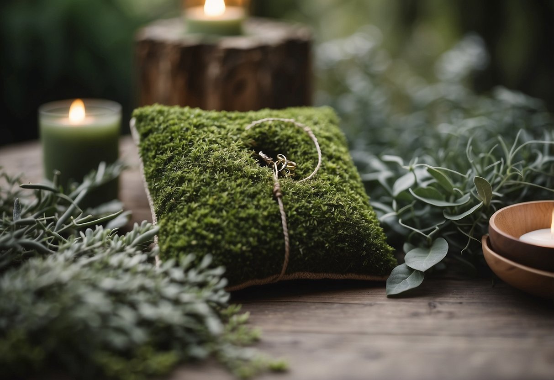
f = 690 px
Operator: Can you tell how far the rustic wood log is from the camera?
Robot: 68.4 centimetres
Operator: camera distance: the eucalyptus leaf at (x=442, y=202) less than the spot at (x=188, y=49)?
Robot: Yes
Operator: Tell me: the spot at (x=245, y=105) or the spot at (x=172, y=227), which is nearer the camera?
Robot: The spot at (x=172, y=227)
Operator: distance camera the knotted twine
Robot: 51.9 centimetres
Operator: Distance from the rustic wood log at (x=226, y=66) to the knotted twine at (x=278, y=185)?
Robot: 21.0 centimetres
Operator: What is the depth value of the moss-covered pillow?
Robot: 50.7 centimetres
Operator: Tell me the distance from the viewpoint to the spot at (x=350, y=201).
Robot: 53.2 centimetres
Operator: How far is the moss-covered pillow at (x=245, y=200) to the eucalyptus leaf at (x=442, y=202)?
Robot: 15.5 centimetres
